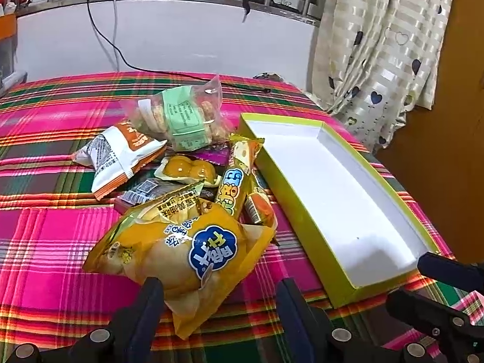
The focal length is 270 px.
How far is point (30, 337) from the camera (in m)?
0.138
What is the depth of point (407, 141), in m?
0.863
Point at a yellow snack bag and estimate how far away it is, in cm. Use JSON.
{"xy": [201, 256], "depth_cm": 15.8}
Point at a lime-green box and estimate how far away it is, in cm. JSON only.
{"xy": [364, 243], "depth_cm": 24.9}
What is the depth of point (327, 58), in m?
0.710
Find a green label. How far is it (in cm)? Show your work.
Pixel: (184, 116)
Edges: (167, 122), (203, 114)
Apparent span = sqrt((203 - 167)**2 + (122 - 114)**2) = 37 px
Real span ~ 3.4 cm
Distance from the camera = focal length * real span / apparent span = 270 * 3.4 / 37 = 24.8 cm
